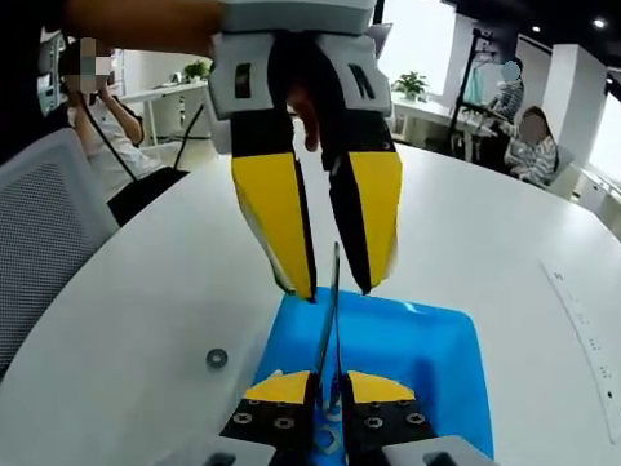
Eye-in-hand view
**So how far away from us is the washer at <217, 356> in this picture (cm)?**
17.1 centimeters

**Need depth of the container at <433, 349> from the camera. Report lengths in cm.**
16.5 centimeters

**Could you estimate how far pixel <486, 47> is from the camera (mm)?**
1207 millimeters

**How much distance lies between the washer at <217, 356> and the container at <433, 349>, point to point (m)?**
0.153 meters

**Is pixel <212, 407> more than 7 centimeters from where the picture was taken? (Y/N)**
Y

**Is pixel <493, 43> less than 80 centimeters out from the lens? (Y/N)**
N

